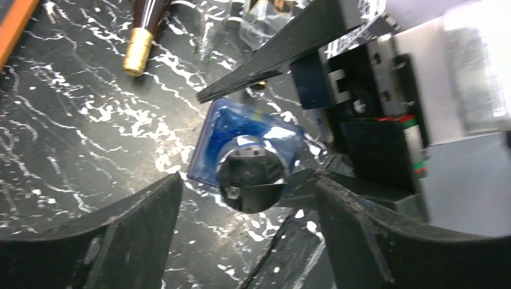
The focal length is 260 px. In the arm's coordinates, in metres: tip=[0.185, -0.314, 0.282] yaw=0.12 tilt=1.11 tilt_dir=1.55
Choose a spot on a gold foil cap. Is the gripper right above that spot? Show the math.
Gold foil cap: at (139, 46)
Where the gripper would land: (246, 177)
Gap right in the image ≈ -0.099 m
Gap up in the image ≈ 0.200 m
Image right, in the arm's axes = (cos(yaw), sin(yaw)) = (cos(0.12), sin(0.12)) = (0.993, 0.120)
Image up, in the arm's axes = (-sin(yaw), cos(yaw)) = (-0.120, 0.993)
Move = gap right · image right + gap up · image up = -0.099 · (0.993, 0.120) + 0.200 · (-0.120, 0.993) = (-0.122, 0.187) m
Target = tip + move = (0.185, -0.314) + (-0.122, 0.187) = (0.063, -0.127) m
Distance to move = √((-0.122)² + 0.187²) = 0.223 m
Lined up (within 0.02 m)? 0.223 ≥ 0.02, so no
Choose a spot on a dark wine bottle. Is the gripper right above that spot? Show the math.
Dark wine bottle: at (134, 62)
Where the gripper would land: (246, 177)
Gap right in the image ≈ -0.104 m
Gap up in the image ≈ 0.176 m
Image right, in the arm's axes = (cos(yaw), sin(yaw)) = (cos(0.12), sin(0.12)) = (0.993, 0.120)
Image up, in the arm's axes = (-sin(yaw), cos(yaw)) = (-0.120, 0.993)
Move = gap right · image right + gap up · image up = -0.104 · (0.993, 0.120) + 0.176 · (-0.120, 0.993) = (-0.124, 0.162) m
Target = tip + move = (0.185, -0.314) + (-0.124, 0.162) = (0.061, -0.152) m
Distance to move = √((-0.124)² + 0.162²) = 0.204 m
Lined up (within 0.02 m)? 0.204 ≥ 0.02, so no
